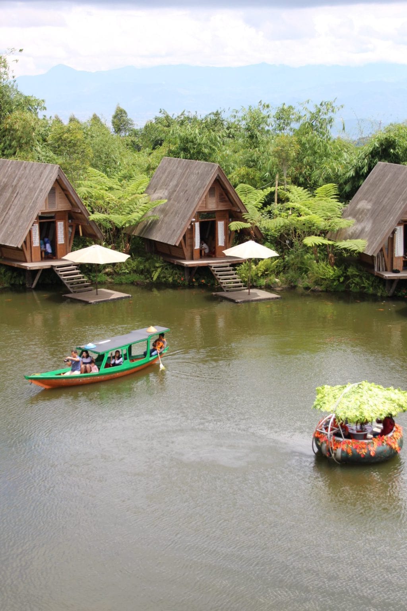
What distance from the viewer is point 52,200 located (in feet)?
104

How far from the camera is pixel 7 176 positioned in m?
33.0

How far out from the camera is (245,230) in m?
33.3

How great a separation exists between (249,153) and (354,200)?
33.7 feet

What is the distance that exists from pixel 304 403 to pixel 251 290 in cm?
1241

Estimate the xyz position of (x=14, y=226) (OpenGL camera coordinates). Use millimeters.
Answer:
(-8036, 3355, -30875)

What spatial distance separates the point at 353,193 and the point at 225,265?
9129mm

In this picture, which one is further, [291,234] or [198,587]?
[291,234]

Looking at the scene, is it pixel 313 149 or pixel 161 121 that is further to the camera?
pixel 161 121

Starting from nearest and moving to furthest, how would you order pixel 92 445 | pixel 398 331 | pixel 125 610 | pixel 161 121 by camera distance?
pixel 125 610 → pixel 92 445 → pixel 398 331 → pixel 161 121

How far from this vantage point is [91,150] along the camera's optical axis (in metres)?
43.7

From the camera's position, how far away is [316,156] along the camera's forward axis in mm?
39000

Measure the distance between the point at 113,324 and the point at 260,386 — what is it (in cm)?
768

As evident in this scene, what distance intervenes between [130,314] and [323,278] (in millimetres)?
8857

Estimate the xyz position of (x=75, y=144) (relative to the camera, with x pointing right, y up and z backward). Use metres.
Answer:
(-7.39, 9.27, -41.97)

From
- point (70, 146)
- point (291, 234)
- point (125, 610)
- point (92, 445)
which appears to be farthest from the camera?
point (70, 146)

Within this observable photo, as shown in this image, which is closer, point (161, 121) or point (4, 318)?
point (4, 318)

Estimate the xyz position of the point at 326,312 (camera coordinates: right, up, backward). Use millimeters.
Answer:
(4757, -254, -28172)

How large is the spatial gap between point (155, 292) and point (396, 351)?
11967 millimetres

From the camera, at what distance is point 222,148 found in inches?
1635

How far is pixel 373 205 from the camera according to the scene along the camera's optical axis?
99.8ft

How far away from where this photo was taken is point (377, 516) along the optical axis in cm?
1428

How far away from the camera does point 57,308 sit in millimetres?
28734
